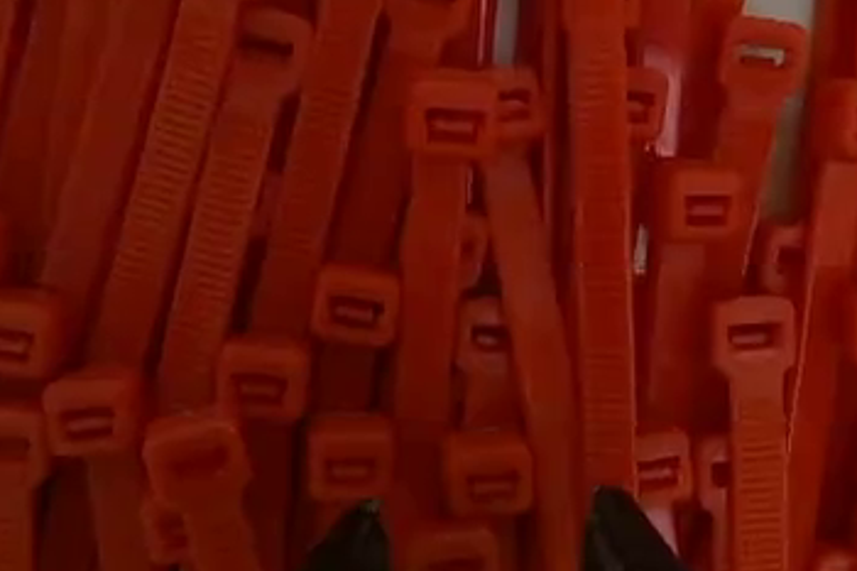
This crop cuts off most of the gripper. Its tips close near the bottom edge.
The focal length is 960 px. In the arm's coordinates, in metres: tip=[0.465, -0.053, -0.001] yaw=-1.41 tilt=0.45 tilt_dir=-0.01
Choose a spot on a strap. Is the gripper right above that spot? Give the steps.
Strap: pixel (3, 449)
Spot straight below the gripper: (483, 523)
Error right in the image: about -0.050 m
Error up in the image: about 0.009 m
Image right, in the arm's axes = (cos(yaw), sin(yaw)) = (cos(-1.41), sin(-1.41)) = (0.160, -0.987)
Image up, in the arm's axes = (-sin(yaw), cos(yaw)) = (0.987, 0.160)
Move = error right * image right + error up * image up = -0.050 * (0.160, -0.987) + 0.009 * (0.987, 0.160) = (0.001, 0.051) m
Target = tip + move = (0.465, -0.053) + (0.001, 0.051) = (0.466, -0.002) m
Distance to move = sqrt(0.001^2 + 0.051^2) = 0.051 m
Lined up (within 0.02 m)? 0.051 >= 0.02, so no
